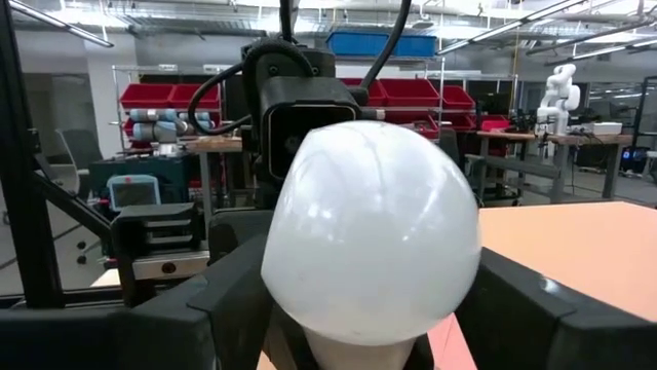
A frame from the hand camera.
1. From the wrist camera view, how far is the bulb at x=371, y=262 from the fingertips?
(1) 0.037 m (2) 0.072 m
1
